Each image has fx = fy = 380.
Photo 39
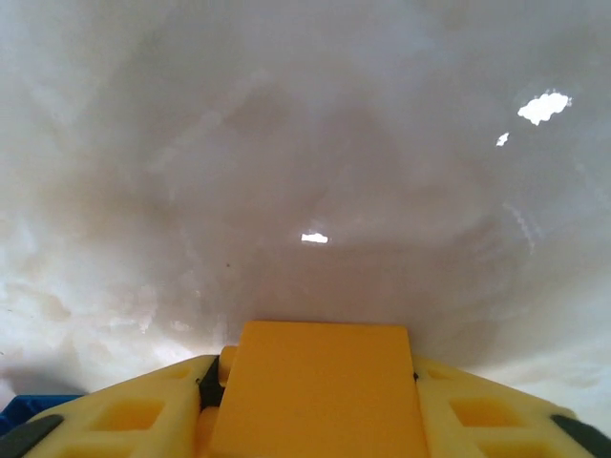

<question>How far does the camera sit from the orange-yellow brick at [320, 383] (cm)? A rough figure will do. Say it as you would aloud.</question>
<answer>Seven centimetres.</answer>
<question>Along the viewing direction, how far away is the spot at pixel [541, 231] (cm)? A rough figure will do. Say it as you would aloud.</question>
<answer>Seven centimetres.</answer>
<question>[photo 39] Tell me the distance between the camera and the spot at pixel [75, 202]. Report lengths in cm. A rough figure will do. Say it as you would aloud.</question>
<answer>Eight centimetres.</answer>
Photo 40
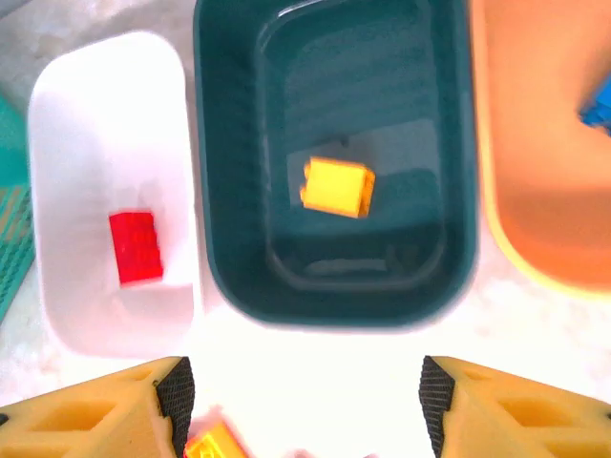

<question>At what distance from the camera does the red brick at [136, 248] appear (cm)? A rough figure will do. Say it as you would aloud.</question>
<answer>Thirty-two centimetres.</answer>
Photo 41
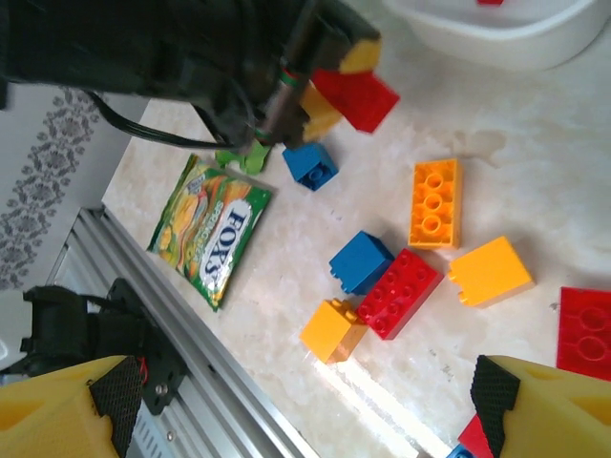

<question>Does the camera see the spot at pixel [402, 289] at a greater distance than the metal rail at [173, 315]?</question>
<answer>Nope.</answer>
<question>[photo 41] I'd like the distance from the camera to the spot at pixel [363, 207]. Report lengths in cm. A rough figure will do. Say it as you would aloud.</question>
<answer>Thirty-three centimetres.</answer>
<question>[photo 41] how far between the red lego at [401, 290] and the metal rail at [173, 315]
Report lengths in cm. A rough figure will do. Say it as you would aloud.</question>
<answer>Thirty-one centimetres.</answer>
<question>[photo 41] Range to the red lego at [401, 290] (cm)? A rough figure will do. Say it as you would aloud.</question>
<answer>Twenty-seven centimetres.</answer>
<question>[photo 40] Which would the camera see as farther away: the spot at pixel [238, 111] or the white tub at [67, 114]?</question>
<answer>The white tub at [67, 114].</answer>
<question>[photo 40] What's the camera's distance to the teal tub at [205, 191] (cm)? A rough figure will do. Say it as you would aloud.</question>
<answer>Twenty-five centimetres.</answer>
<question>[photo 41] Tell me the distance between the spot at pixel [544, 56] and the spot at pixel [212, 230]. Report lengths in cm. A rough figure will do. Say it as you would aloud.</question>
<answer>Thirty-two centimetres.</answer>
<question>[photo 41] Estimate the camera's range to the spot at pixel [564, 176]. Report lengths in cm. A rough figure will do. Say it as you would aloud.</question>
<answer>Twenty-five centimetres.</answer>
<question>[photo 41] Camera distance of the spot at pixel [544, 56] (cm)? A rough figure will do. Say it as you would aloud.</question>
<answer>Twenty-five centimetres.</answer>
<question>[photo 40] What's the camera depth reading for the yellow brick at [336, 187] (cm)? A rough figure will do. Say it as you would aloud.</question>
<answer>Twenty-five centimetres.</answer>
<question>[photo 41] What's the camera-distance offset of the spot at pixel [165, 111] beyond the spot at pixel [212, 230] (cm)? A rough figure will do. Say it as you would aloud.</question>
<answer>Sixteen centimetres.</answer>
